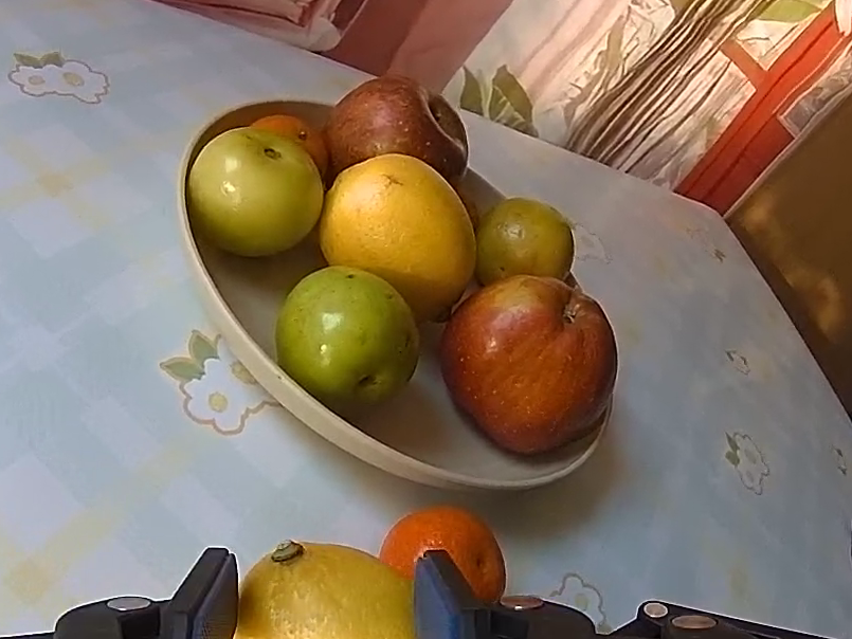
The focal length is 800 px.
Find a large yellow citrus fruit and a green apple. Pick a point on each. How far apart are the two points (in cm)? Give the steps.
Large yellow citrus fruit: pixel (393, 221), depth ~ 26.8 cm
Green apple: pixel (252, 188), depth ~ 25.8 cm
Difference in the image plane ~ 4.8 cm
Depth difference = 26.8 - 25.8 = 1.0 cm
Straight-line distance = sqrt(difference in the image plane**2 + depth difference**2) = sqrt(4.8**2 + 1.0**2) = 4.9 cm
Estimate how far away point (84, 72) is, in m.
0.322
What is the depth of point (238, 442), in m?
0.246
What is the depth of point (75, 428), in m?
0.220
